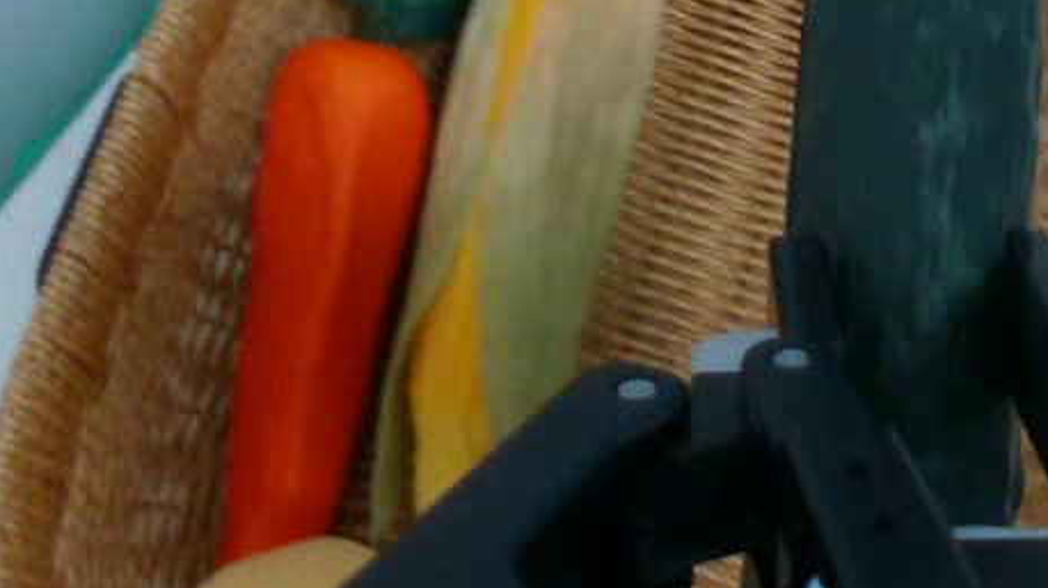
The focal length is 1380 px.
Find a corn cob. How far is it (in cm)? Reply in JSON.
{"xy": [532, 204], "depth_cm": 35.8}
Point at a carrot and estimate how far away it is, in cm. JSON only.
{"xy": [312, 273], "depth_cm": 36.5}
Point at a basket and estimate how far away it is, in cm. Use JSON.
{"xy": [717, 159], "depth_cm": 42.0}
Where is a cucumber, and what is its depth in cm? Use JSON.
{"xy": [921, 46], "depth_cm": 17.8}
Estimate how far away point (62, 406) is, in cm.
32.7
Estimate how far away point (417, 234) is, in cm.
38.9
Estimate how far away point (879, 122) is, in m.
0.179
